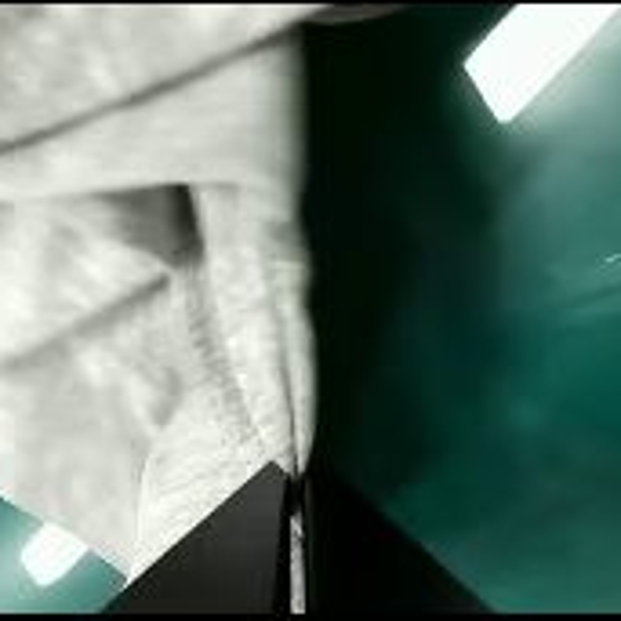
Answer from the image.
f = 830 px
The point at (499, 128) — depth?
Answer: The point at (499, 128) sits about 16.0 cm away.
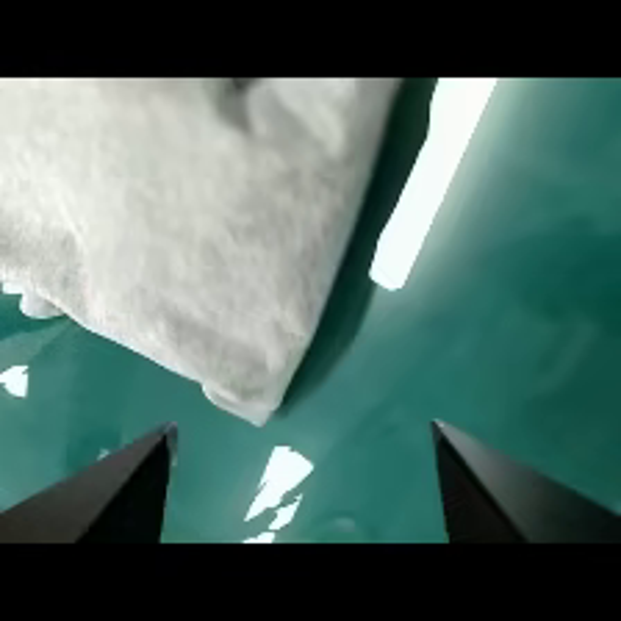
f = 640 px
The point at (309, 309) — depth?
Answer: The point at (309, 309) sits about 21.2 cm away.
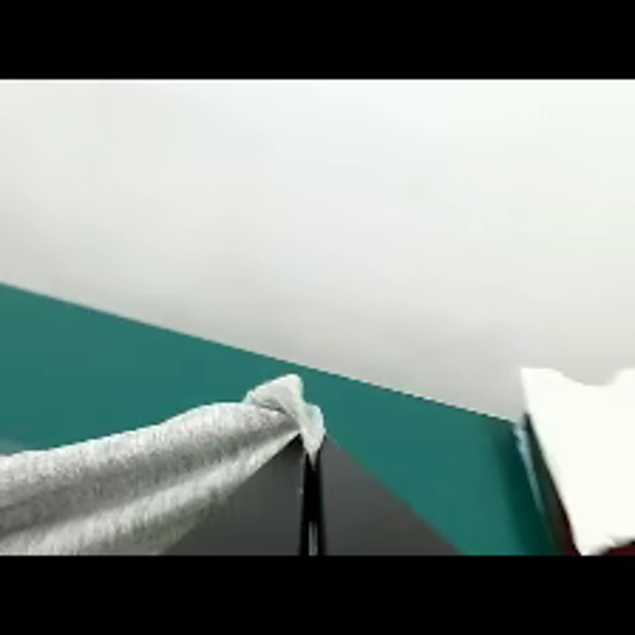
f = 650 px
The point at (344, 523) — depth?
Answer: The point at (344, 523) sits about 11.5 cm away.
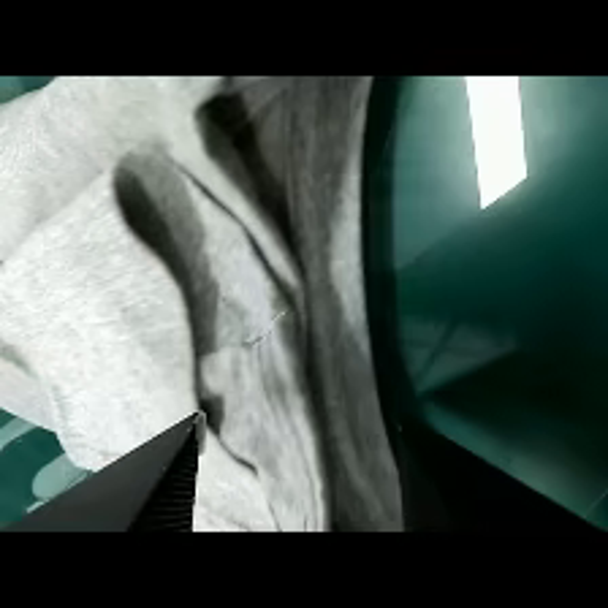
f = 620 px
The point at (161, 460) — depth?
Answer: The point at (161, 460) sits about 13.6 cm away.
